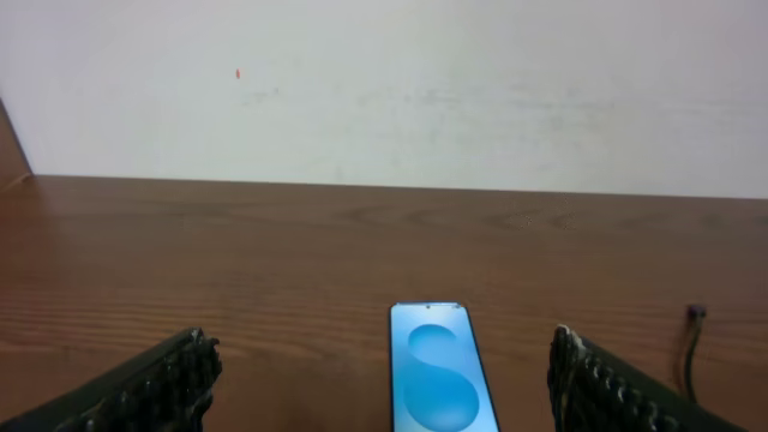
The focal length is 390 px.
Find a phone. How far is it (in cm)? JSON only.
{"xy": [441, 395], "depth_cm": 28.9}
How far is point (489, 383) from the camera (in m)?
0.31
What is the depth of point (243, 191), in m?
0.60
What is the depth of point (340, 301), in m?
0.39
